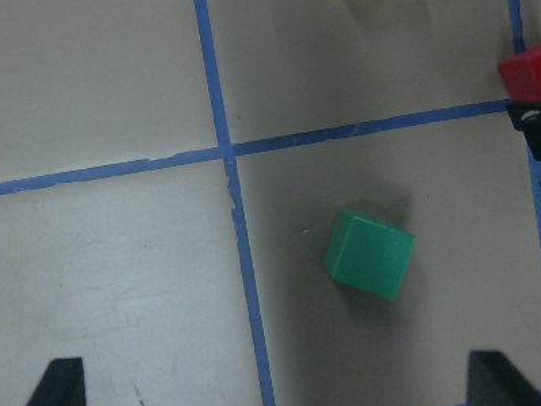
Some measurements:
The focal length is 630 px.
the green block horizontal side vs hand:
Right.
